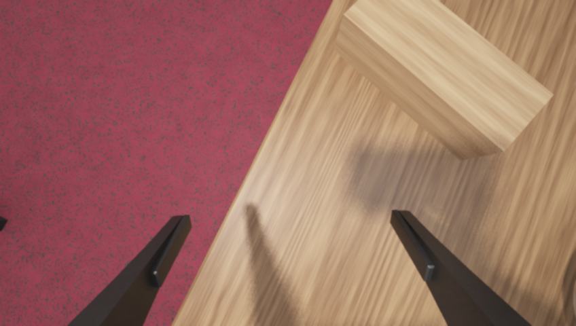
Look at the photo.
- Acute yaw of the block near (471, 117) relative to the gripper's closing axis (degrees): 45 deg
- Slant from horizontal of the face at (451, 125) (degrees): 90 deg
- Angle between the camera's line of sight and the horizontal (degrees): 83 deg
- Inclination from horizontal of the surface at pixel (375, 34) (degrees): 0 deg
